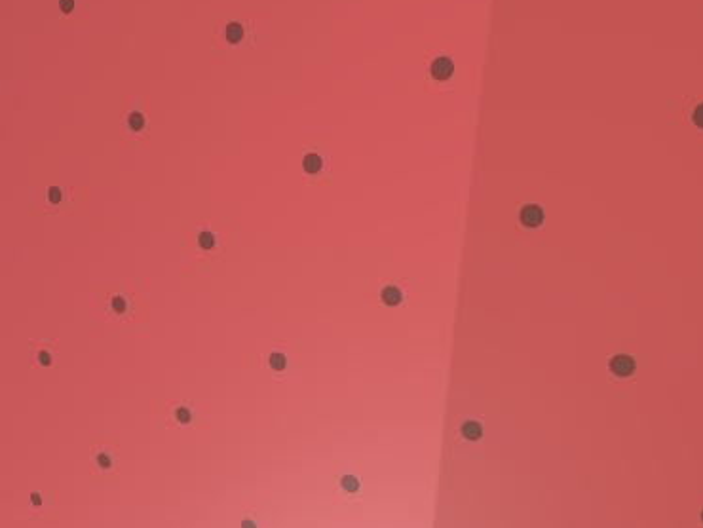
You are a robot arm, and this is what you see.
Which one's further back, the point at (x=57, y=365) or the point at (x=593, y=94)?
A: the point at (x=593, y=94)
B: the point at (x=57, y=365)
B
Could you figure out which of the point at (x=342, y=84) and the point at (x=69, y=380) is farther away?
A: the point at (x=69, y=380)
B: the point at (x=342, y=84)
A
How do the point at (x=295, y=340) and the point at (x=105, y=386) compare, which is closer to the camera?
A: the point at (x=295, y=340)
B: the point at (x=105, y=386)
A
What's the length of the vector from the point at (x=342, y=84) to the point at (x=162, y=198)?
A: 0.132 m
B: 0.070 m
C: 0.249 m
B
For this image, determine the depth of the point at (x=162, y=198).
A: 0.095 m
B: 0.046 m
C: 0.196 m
C
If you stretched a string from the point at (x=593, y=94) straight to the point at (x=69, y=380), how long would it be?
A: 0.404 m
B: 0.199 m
B
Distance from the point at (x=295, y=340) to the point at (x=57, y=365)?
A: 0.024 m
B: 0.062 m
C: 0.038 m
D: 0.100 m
D
